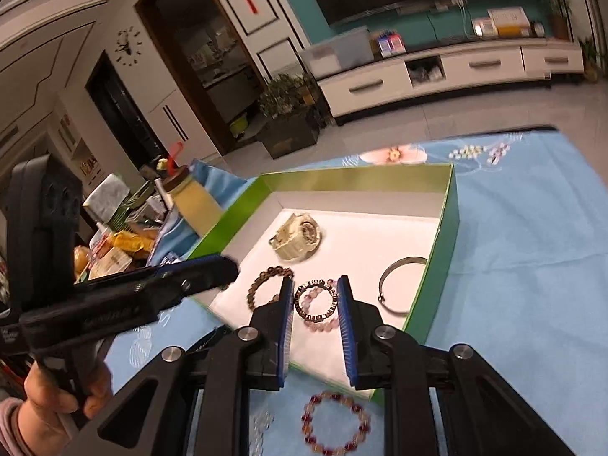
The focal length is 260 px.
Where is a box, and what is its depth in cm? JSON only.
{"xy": [376, 216], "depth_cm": 31.2}
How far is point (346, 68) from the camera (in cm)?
149.7
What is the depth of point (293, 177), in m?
0.346
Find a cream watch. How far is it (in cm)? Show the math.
Pixel: (299, 235)
Edges: (280, 258), (314, 220)
Apparent span = sqrt((314 - 280)^2 + (258 - 220)^2) = 51 px
Physical span ≈ 6.2 cm
Depth = focal length * physical span / apparent span = 260 * 6.2 / 51 = 31.6 cm
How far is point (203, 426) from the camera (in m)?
0.041
